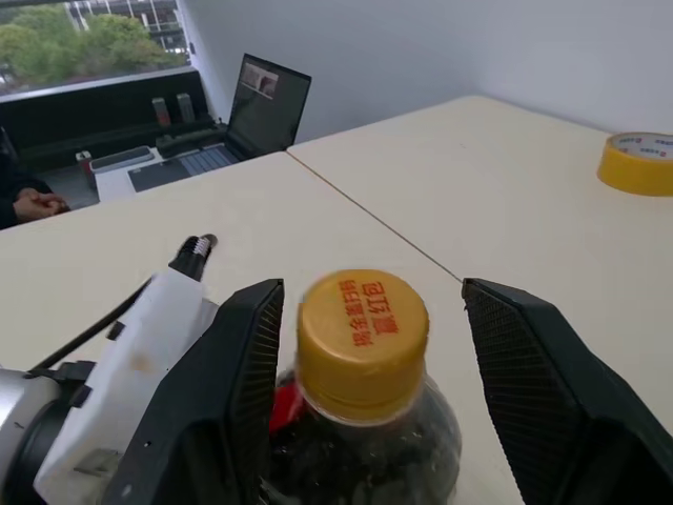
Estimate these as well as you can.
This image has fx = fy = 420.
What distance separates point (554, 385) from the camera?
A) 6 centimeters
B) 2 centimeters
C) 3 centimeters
A
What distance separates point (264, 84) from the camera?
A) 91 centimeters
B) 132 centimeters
A
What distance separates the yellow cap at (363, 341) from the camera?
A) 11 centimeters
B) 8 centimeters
B
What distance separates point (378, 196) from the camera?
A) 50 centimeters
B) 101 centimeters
A
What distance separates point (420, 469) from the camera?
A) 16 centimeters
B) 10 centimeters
B
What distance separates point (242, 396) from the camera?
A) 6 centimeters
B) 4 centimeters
A
